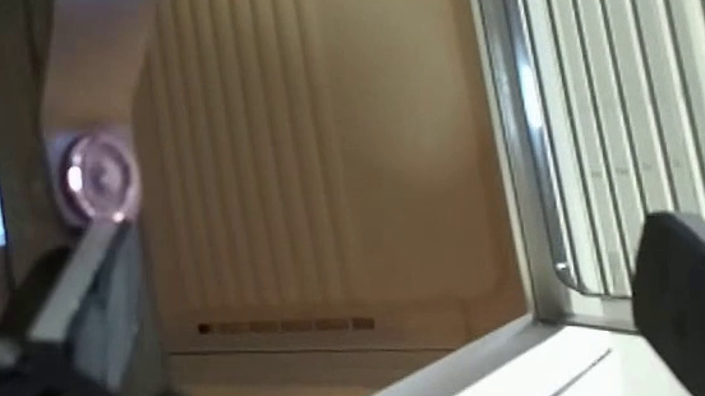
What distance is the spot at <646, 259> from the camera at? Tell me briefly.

The camera is 0.170 m from the spot at <646, 259>.

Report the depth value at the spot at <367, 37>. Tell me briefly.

0.388 m, roughly.

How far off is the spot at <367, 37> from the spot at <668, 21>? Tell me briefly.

My estimate is 0.136 m.

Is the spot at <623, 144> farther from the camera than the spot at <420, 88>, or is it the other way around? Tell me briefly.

I think the spot at <420, 88>.

